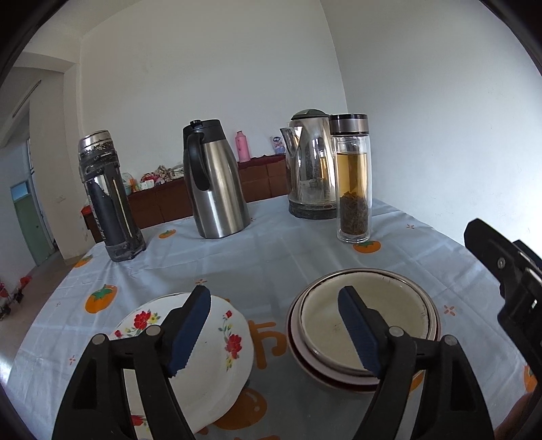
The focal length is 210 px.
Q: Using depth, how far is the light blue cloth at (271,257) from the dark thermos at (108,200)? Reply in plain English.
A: 40.0 centimeters
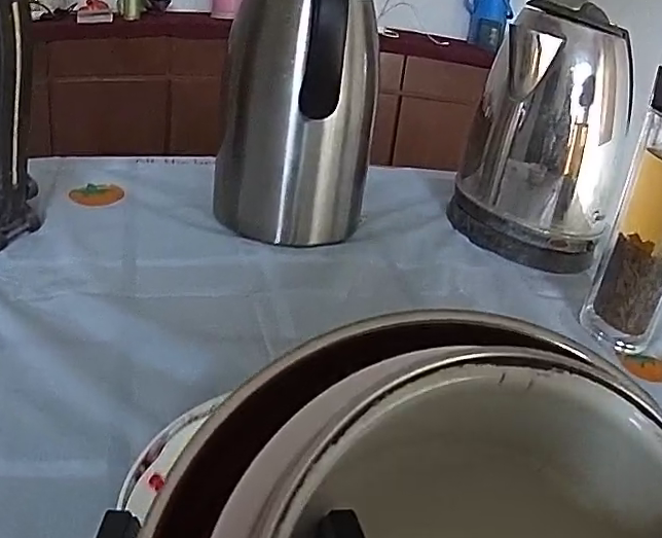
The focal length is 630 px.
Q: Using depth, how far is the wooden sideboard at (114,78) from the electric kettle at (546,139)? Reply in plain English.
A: 180.5 centimeters
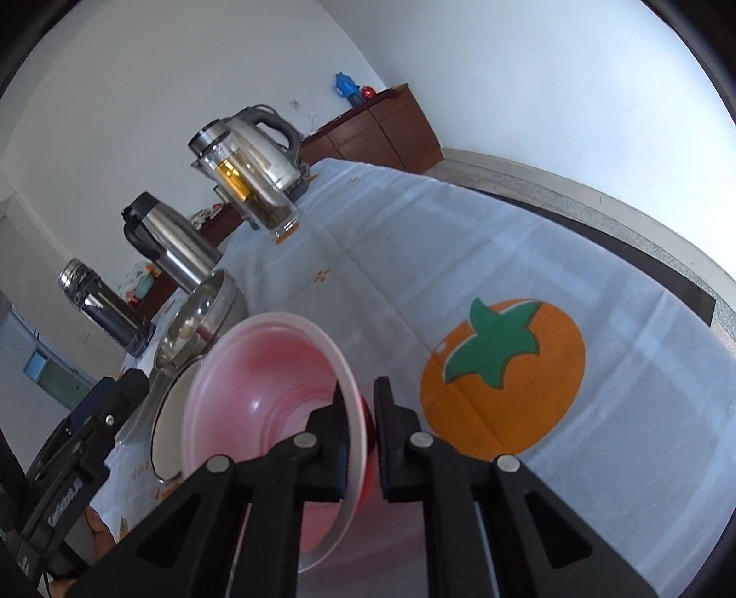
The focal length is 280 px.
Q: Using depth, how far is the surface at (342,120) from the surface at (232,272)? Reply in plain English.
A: 203.0 centimeters
